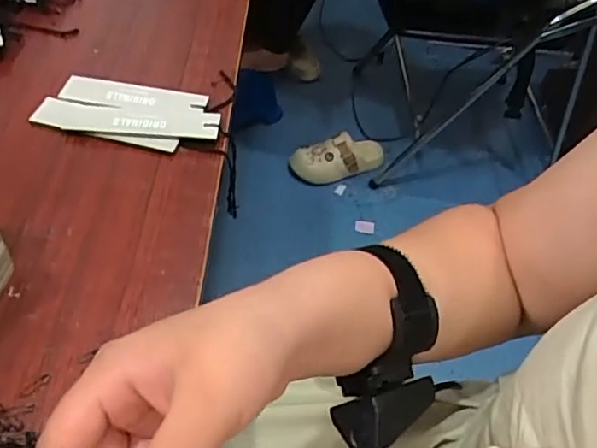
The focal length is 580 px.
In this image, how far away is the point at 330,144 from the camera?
1442 millimetres

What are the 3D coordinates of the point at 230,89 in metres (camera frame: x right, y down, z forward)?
(-0.064, -0.126, 0.543)

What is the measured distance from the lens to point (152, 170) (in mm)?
475

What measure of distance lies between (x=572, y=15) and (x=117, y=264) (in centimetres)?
104.4

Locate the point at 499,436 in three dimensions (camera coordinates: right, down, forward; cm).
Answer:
(10.2, 10.8, 29.0)

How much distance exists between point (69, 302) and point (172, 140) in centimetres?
16.2

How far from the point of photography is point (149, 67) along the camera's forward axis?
1.776 feet

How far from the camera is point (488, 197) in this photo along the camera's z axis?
161.0cm

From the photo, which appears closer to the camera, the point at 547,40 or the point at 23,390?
the point at 23,390

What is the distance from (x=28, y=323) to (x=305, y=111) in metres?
1.344

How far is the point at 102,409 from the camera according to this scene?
0.231 meters

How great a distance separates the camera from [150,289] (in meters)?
0.399

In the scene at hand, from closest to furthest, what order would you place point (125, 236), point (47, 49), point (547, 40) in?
point (125, 236)
point (47, 49)
point (547, 40)

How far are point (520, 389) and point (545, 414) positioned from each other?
0.035m

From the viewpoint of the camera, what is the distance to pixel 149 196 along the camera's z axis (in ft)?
1.502

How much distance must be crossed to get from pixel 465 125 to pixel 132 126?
1.219 metres

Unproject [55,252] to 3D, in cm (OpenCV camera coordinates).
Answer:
(-17.1, 2.0, 41.2)

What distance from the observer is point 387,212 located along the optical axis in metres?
1.428

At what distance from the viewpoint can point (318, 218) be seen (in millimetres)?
1398

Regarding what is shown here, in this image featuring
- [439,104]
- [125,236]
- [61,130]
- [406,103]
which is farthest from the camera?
[406,103]

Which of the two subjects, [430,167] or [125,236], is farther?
[430,167]

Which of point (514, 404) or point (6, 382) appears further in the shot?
point (6, 382)

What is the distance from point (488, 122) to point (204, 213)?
129.9 centimetres
